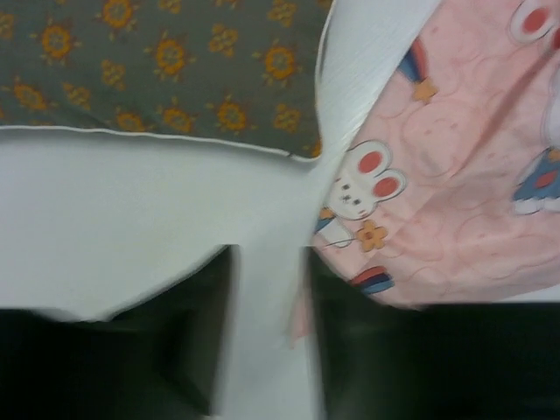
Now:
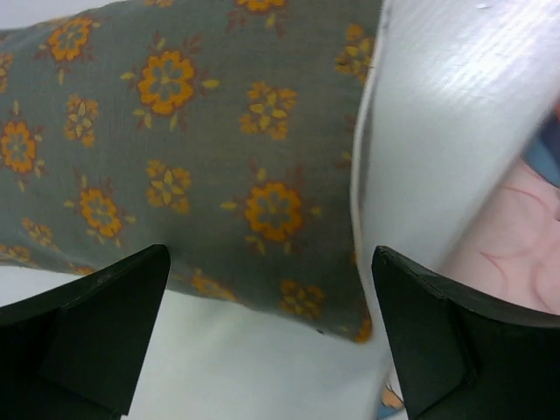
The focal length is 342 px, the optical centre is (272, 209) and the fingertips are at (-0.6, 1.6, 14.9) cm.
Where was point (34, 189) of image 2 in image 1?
[122, 39]
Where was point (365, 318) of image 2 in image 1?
[318, 139]
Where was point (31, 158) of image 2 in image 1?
[126, 18]
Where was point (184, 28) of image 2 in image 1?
out of view
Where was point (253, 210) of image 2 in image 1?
[269, 59]
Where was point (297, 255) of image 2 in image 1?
[287, 89]
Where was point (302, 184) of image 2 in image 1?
[294, 51]
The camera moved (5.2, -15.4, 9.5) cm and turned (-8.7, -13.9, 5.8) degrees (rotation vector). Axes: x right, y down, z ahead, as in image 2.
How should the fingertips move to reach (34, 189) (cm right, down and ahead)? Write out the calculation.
Same point in image 1: (122, 39)
Lens distortion: small
With the camera's turn undone = (122, 39) rotated by (8.7, 13.9, -5.8) degrees = (186, -1)
Disparity in y = -1 - 189 = -190 px
Pixels from centre = -1 - 209 = -210 px
Depth = (focal length * move down - pixels from centre * move ahead) / disparity = (342 * (-15.4) - (-210) * 9.5) / (-190) = (-5266.8 - (-1995)) / (-190) = -3271.8 / (-190) = 17.2 cm
Right of the camera = (x - centre x) * depth / focal length = (34 - 272) * 17.2 / 342 = -12.0 cm
Down from the camera = (y - centre y) * depth / focal length = (189 - 209) * 17.2 / 342 = -1.0 cm
Offset = (right, down, depth) - fingertips = (-12.0, -1.0, 17.2) - (-0.6, 1.6, 14.9) = (-11.4, -2.6, 2.3) cm
If I closed now, would that point be between the fingertips? no
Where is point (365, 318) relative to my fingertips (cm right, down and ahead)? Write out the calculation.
Same point in image 1: (318, 139)
Lens distortion: small
With the camera's turn undone = (318, 139) rotated by (8.7, 13.9, -5.8) degrees = (400, 67)
Disparity in y = 67 - 318 = -251 px
Pixels from centre = 67 - 209 = -142 px
Depth = (focal length * move down - pixels from centre * move ahead) / disparity = (342 * (-15.4) - (-142) * 9.5) / (-251) = (-5266.8 - (-1349)) / (-251) = -3917.8 / (-251) = 15.6 cm
Right of the camera = (x - centre x) * depth / focal length = (365 - 272) * 15.6 / 342 = 4.2 cm
Down from the camera = (y - centre y) * depth / focal length = (318 - 209) * 15.6 / 342 = 5.0 cm
Offset = (right, down, depth) - fingertips = (4.2, 5.0, 15.6) - (-0.6, 1.6, 14.9) = (4.8, 3.4, 0.7) cm
If I closed now, would that point be between the fingertips? no
